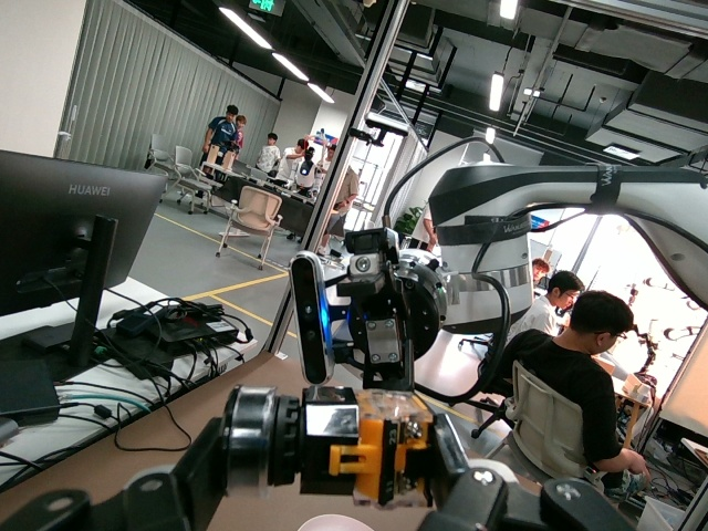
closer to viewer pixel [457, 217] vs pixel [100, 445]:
Pixel [457, 217]
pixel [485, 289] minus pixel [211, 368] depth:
-28in
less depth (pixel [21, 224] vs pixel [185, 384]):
Pixel [21, 224]
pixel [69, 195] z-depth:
32in
